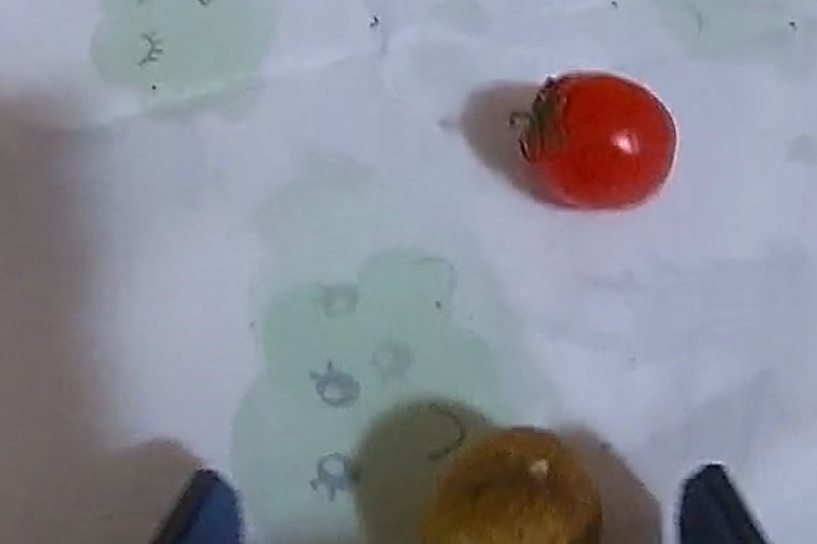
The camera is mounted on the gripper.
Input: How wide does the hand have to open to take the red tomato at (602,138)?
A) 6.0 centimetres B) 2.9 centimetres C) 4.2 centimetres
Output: B)
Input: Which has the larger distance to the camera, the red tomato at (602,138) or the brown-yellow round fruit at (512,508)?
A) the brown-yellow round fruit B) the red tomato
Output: B)
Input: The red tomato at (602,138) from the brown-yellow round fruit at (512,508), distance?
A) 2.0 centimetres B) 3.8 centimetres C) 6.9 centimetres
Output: C)
